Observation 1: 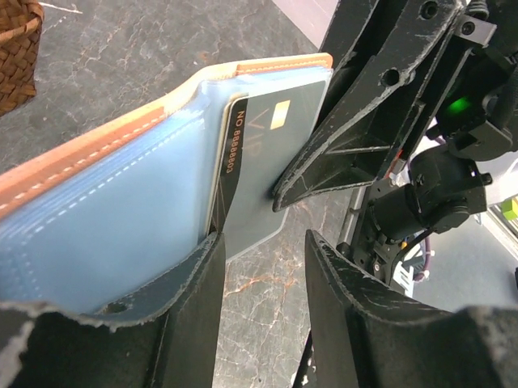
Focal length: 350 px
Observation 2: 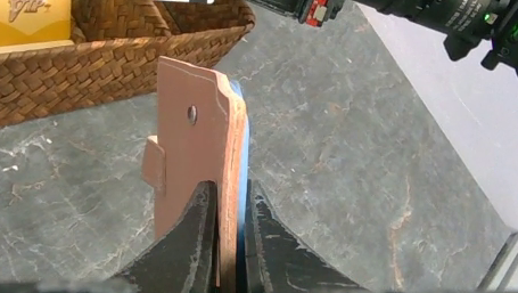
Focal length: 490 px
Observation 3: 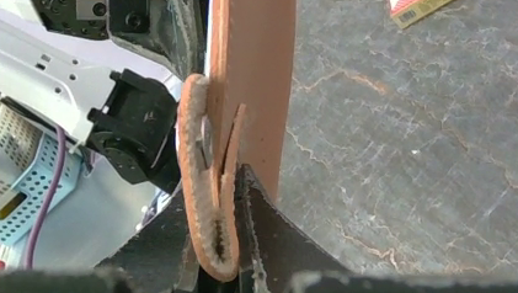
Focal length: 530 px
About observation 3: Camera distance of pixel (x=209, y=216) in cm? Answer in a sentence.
Pixel (x=209, y=216) is at a depth of 9.9 cm.
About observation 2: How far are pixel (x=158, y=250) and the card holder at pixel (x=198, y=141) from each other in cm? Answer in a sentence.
The distance of pixel (x=158, y=250) from the card holder at pixel (x=198, y=141) is about 6.7 cm.
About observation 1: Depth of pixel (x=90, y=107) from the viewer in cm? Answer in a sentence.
The distance between the lens and pixel (x=90, y=107) is 30.8 cm.
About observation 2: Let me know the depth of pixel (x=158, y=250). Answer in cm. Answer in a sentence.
Seen from the camera, pixel (x=158, y=250) lies at a depth of 9.3 cm.
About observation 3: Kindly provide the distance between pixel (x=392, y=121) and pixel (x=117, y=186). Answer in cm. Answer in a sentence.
From pixel (x=392, y=121) to pixel (x=117, y=186) it is 44.8 cm.
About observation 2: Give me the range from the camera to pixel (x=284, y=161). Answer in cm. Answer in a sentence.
The camera sees pixel (x=284, y=161) at a depth of 47.8 cm.
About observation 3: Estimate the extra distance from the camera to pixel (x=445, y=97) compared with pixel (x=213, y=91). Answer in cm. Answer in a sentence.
Subtracting the depth of pixel (x=213, y=91) from that of pixel (x=445, y=97) gives 30.2 cm.
